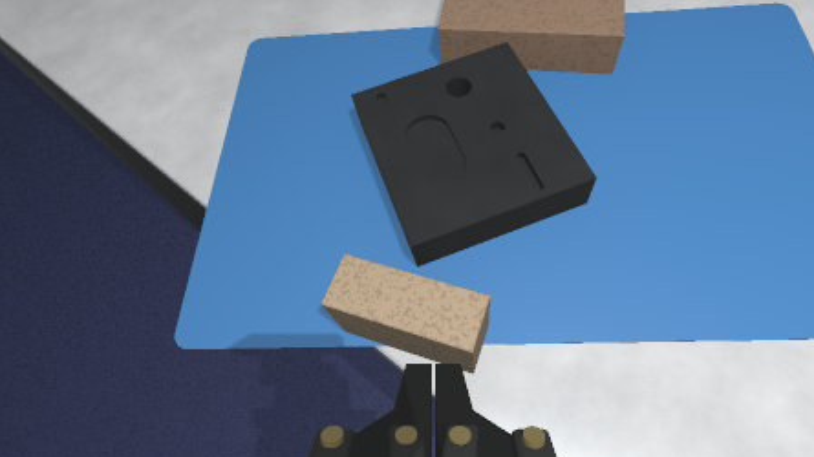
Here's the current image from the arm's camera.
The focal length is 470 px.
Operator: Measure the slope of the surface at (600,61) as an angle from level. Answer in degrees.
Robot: 90 deg
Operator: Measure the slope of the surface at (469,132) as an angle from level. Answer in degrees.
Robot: 0 deg
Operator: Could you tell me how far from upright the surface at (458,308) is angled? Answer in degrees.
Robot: 90 deg
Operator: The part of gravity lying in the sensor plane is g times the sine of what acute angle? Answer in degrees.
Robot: 30 deg
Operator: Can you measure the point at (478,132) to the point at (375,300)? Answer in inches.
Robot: 6 inches
